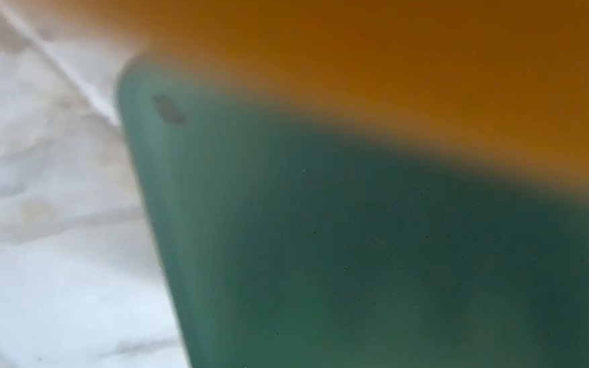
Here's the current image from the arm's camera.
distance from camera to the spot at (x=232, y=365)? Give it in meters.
0.07 m, roughly.
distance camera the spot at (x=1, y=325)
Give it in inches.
Around 6 in.
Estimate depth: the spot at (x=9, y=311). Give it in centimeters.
It's about 14 cm away.
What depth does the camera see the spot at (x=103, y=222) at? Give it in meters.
It's about 0.11 m away.
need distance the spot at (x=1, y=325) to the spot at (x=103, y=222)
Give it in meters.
I'd say 0.05 m.
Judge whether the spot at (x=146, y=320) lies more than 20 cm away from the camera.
nope
